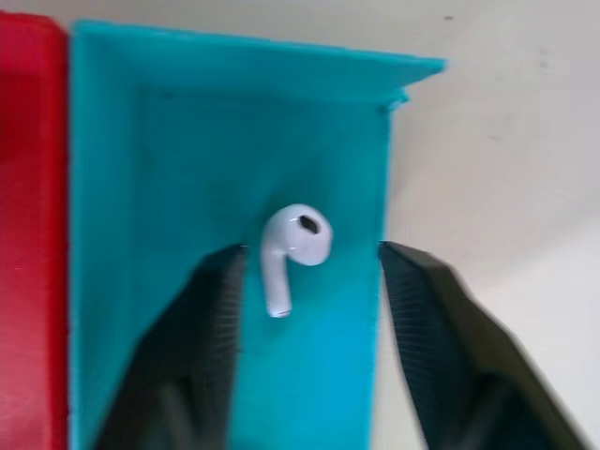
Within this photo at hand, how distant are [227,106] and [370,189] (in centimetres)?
4.9

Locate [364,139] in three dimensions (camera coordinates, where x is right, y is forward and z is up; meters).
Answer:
(0.021, 0.111, 0.026)

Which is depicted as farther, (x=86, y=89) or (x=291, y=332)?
(x=291, y=332)

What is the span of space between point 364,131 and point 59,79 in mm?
79

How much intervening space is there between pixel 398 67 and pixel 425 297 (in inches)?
1.97

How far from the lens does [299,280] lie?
11.1cm

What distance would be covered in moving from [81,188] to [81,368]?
0.127ft

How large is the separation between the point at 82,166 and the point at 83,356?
41mm

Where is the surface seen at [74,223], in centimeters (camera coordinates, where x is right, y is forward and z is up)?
(-4.4, 7.3, 0.0)

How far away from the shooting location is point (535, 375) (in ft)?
0.213

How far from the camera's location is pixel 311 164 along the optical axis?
0.365ft

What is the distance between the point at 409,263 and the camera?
8.4cm

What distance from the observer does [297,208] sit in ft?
0.340

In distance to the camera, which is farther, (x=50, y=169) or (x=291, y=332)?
(x=291, y=332)

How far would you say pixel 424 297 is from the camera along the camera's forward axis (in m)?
0.075

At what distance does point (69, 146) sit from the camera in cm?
7.6

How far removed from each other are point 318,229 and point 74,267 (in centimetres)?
5.8

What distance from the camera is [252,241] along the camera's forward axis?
110 mm

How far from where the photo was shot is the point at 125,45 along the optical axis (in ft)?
0.246

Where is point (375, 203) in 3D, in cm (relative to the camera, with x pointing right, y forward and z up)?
(2.5, 11.4, 0.6)
